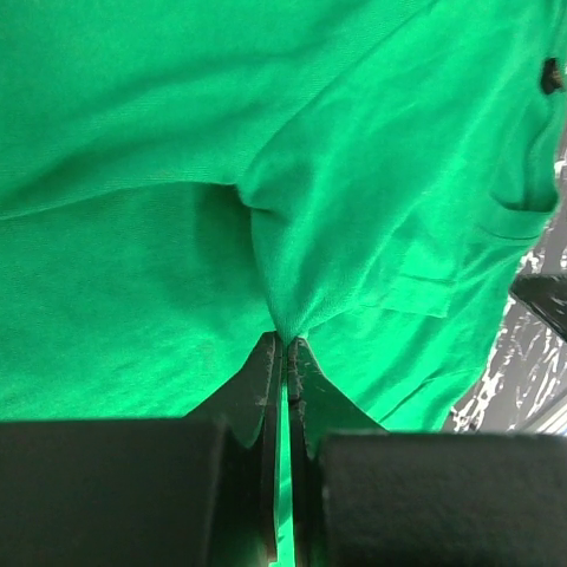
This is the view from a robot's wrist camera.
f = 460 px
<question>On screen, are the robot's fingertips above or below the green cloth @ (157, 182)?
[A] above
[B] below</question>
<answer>[B] below</answer>
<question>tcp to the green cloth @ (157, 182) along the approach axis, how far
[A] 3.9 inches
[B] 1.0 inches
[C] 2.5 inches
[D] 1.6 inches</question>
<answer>[B] 1.0 inches</answer>
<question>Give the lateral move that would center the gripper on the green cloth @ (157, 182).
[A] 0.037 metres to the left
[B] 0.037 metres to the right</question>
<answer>[A] 0.037 metres to the left</answer>
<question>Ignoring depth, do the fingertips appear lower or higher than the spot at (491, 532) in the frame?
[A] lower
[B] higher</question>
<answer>[B] higher</answer>
